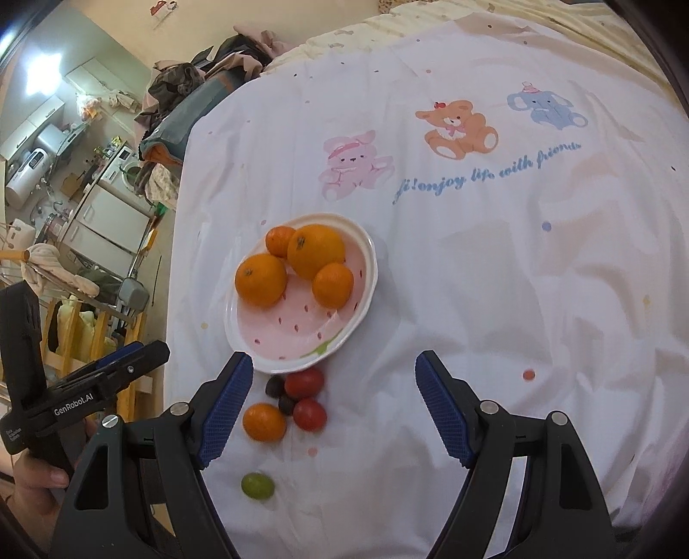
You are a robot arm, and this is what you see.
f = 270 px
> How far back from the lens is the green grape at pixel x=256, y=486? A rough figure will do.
around 19 cm
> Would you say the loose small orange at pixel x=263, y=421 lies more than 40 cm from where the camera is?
no
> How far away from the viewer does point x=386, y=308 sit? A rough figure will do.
around 24 cm
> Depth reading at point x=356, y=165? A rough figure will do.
around 35 cm
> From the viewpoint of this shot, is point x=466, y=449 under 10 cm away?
yes
